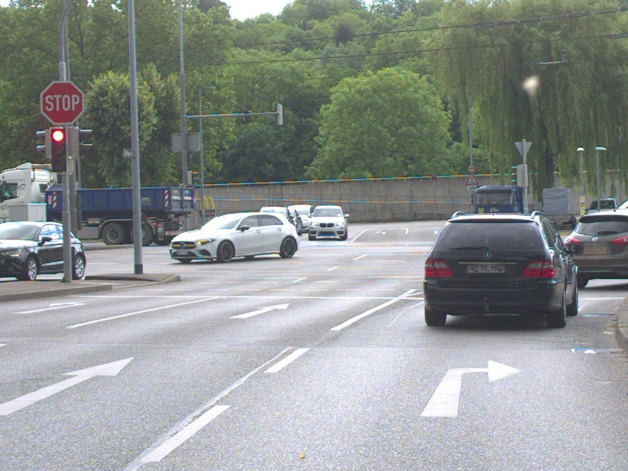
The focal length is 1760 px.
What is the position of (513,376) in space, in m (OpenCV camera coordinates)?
(1.76, 1.24, 15.44)

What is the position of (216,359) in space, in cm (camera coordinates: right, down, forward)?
(-95, 121, 1723)

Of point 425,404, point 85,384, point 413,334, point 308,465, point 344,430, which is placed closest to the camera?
point 308,465

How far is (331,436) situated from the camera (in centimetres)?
1138

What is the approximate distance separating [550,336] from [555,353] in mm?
2870

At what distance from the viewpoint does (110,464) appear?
1014 centimetres

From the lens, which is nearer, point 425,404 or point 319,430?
point 319,430

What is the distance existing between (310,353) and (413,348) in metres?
1.47

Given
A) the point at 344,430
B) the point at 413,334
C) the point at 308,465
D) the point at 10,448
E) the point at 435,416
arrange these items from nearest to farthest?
the point at 308,465, the point at 10,448, the point at 344,430, the point at 435,416, the point at 413,334

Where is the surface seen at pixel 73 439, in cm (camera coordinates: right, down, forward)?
(-154, 130, 1134)

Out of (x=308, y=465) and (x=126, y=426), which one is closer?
(x=308, y=465)

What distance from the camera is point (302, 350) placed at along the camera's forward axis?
18591mm

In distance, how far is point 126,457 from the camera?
10517 mm

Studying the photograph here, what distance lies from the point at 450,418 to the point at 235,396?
2152mm

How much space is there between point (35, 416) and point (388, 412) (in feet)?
8.29

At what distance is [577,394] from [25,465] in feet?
17.0

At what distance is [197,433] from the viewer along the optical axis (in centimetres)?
1156

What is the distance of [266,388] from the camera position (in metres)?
14.5

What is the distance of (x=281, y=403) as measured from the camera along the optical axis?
526 inches

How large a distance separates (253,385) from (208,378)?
69cm

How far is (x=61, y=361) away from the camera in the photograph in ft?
55.5

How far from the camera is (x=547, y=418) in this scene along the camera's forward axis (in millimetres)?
12309
